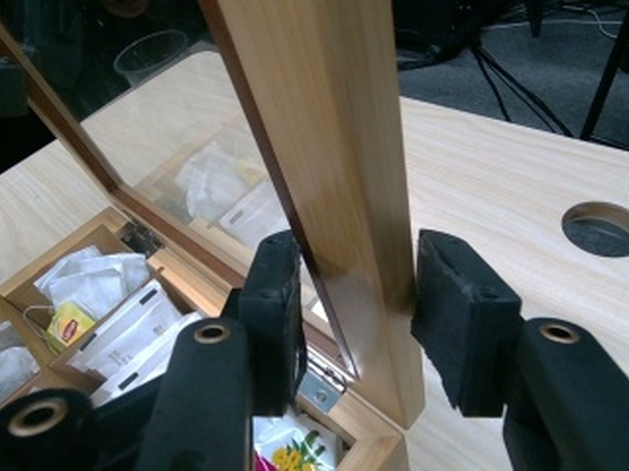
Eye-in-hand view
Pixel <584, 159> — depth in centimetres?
Looks like 32.4 cm.
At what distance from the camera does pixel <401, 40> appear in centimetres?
Around 166.0 cm.
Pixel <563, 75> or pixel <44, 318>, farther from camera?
Pixel <563, 75> is further away.
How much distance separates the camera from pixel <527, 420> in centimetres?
Approximately 6.8 cm.
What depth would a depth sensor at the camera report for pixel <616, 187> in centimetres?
Roughly 30.1 cm from the viewpoint.
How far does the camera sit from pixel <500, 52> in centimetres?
162.1 cm, roughly.
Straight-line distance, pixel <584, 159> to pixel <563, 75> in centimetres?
Somewhere around 138.6 cm.
